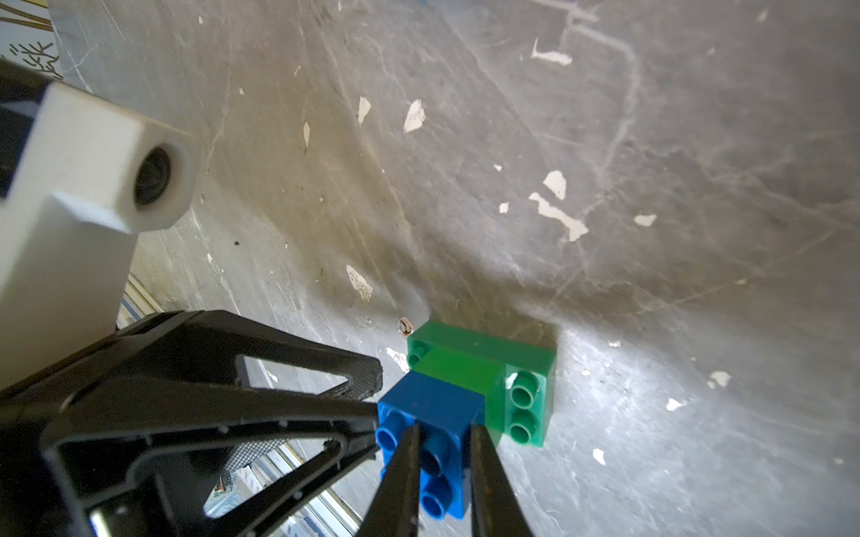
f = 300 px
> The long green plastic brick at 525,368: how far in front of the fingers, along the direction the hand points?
2.5 centimetres.
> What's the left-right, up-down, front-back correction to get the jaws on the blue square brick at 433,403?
0.3 centimetres to the left, 0.7 centimetres up, 0.8 centimetres forward.
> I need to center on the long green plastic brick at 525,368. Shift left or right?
Right.
